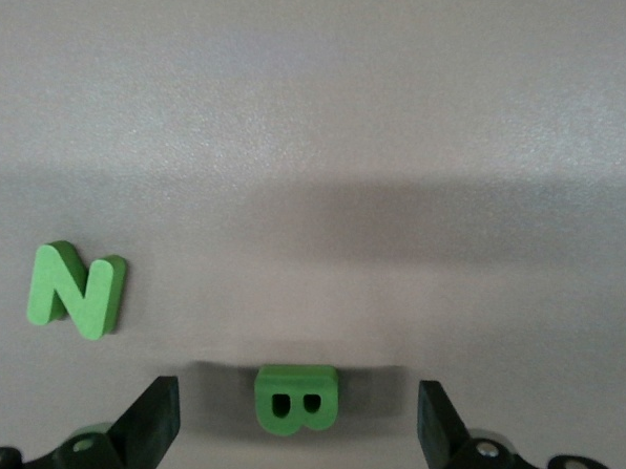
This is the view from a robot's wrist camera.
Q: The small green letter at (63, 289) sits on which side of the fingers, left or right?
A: left
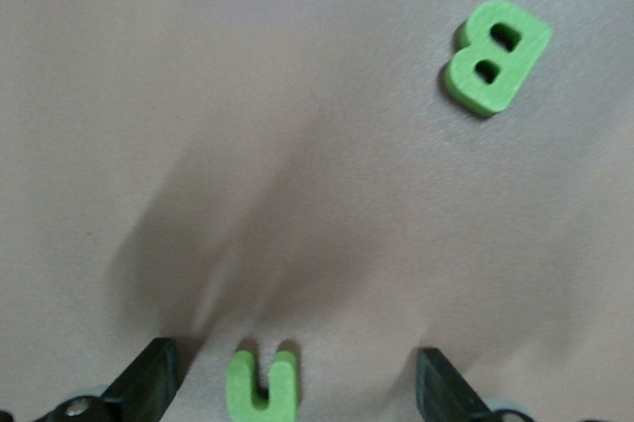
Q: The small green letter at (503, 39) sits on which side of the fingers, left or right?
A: right
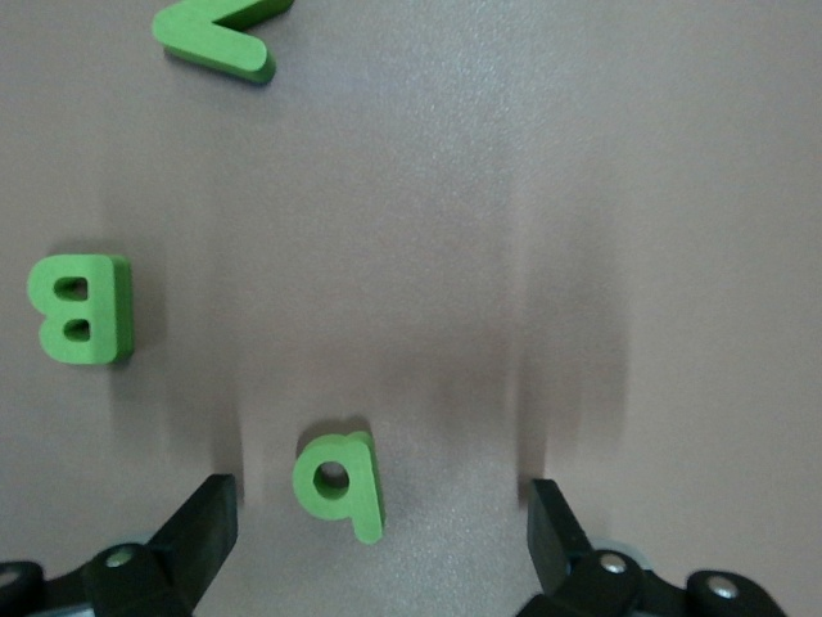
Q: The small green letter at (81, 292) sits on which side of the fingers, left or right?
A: left
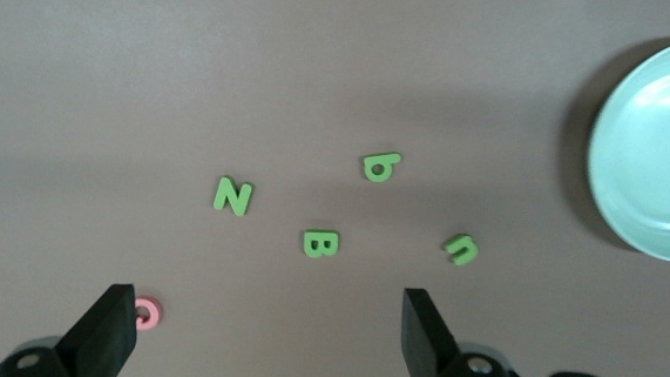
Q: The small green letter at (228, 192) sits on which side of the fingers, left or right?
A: left
